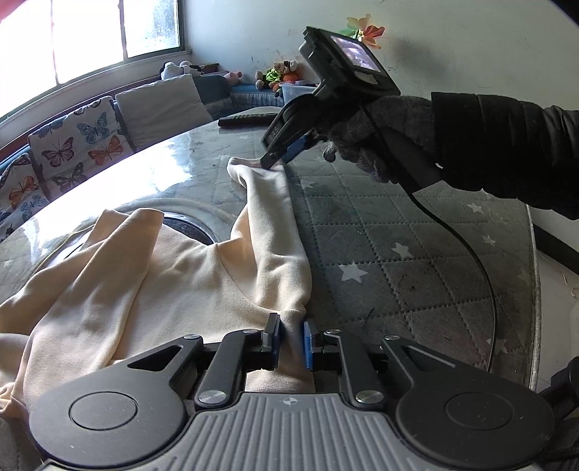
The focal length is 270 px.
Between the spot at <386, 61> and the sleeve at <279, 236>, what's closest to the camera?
The sleeve at <279, 236>
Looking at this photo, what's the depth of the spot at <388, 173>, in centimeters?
23.6 cm
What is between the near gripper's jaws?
part of a beige garment
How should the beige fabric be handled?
grip it gently, avoid pulling hard
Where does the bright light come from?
windows at the upper left
